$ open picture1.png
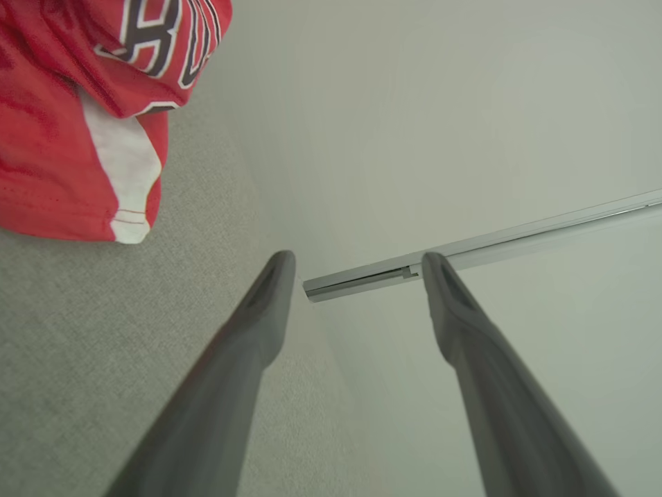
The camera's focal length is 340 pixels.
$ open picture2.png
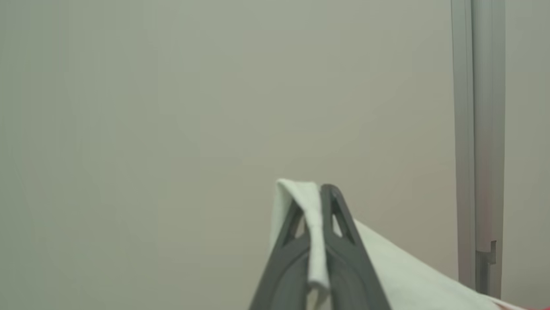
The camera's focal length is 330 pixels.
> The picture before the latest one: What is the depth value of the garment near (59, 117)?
16.3 centimeters
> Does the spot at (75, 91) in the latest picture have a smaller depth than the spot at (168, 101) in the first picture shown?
No
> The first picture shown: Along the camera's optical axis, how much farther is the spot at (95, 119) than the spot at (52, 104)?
3.4 centimeters
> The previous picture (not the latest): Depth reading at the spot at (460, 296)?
8.3 centimeters
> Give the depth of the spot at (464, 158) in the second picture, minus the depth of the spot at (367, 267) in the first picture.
-40.4 centimeters
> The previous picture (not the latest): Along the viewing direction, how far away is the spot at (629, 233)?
63.4 centimeters
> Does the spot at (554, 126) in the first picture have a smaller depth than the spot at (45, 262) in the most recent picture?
No
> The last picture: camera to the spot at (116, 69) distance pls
34.4 centimeters
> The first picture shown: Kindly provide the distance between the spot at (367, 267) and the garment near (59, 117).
64.7 centimeters
